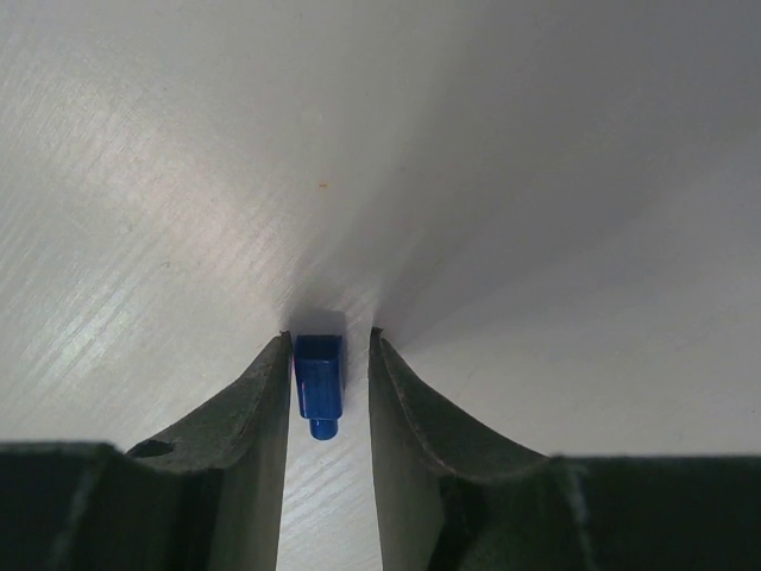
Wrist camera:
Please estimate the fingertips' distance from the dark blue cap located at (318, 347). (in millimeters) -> 4 mm
